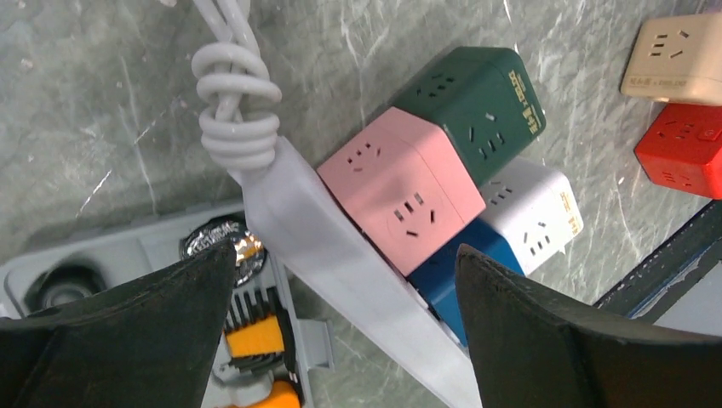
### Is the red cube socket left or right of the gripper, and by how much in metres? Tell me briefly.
Approximately 0.282 m to the right.

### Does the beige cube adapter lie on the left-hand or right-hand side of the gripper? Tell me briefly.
Right!

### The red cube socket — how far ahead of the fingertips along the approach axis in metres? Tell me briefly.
0.160 m from the fingertips.

